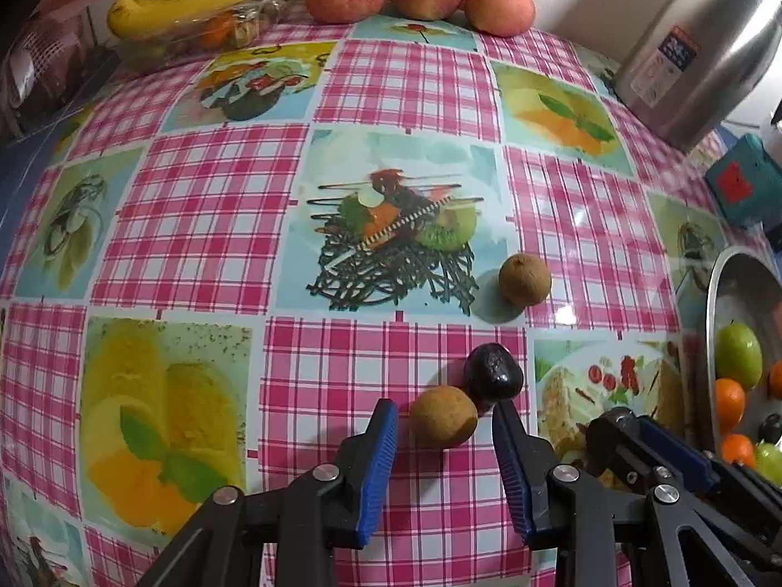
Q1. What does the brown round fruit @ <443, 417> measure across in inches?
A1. 1.0 inches

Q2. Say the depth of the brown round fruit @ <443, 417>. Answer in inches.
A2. 4.7 inches

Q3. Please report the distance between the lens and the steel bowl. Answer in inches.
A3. 8.2 inches

